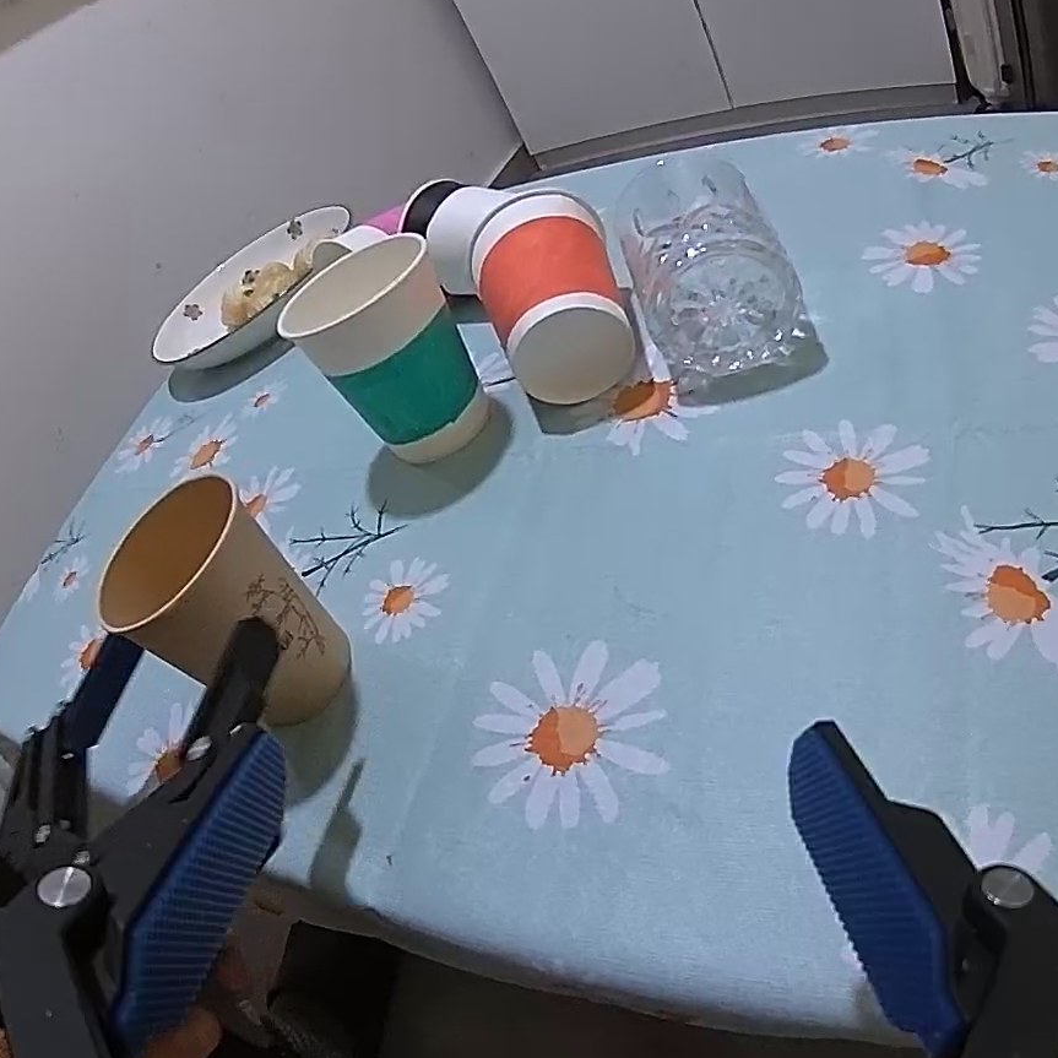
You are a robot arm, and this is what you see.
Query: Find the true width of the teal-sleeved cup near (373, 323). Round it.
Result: About 6 cm, judging by the image.
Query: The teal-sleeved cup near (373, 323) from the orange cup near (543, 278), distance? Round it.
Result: Straight line: 8 cm.
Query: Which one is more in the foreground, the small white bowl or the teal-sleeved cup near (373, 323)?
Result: The closer one is the teal-sleeved cup.
